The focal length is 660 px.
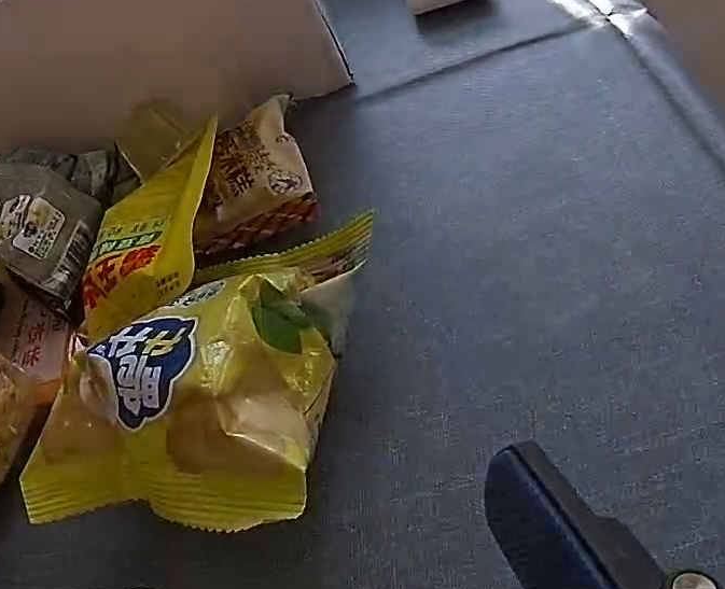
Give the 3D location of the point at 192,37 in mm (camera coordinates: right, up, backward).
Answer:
(-75, 120, -284)

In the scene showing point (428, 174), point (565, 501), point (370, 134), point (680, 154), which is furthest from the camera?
point (370, 134)

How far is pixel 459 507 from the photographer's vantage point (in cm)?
17.3

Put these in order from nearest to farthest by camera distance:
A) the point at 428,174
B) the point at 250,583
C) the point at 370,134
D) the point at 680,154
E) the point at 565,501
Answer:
1. the point at 565,501
2. the point at 250,583
3. the point at 680,154
4. the point at 428,174
5. the point at 370,134

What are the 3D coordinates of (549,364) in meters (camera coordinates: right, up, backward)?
(0.056, -0.021, -0.192)

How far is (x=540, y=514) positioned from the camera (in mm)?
95

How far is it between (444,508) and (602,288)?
8.3 cm

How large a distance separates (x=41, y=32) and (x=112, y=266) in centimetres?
13.5

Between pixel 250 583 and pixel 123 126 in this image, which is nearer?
pixel 250 583

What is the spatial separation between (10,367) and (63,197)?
3.17 inches

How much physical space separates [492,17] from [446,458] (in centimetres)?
22.8

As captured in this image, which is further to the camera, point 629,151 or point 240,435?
point 629,151

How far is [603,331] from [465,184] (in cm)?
8.4

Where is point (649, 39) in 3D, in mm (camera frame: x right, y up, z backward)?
(134, 109, -263)

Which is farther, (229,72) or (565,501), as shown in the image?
(229,72)

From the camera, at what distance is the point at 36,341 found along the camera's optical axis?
10.00 inches

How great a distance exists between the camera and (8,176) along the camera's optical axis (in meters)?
0.258

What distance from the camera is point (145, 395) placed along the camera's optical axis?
0.536 feet

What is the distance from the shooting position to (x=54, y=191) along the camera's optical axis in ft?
0.853

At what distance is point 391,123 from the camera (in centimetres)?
28.7

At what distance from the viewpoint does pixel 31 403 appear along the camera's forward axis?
0.729 feet

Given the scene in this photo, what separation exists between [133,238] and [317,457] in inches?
4.09

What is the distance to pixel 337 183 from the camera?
0.899 feet
